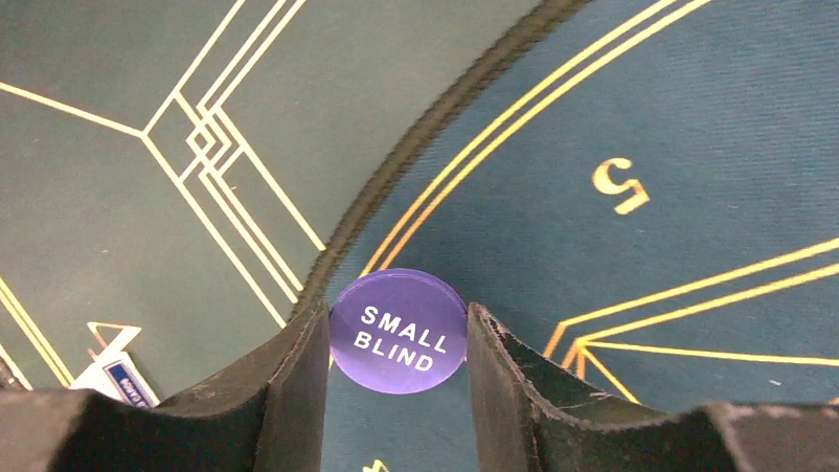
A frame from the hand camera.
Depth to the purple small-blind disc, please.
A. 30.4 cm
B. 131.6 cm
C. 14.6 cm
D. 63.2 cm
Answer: C. 14.6 cm
